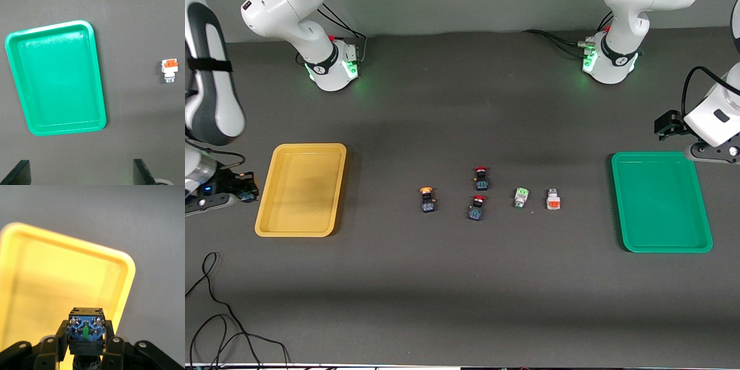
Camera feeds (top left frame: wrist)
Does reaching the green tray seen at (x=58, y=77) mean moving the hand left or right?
left

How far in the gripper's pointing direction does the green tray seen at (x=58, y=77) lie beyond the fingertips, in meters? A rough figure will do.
~0.40 meters

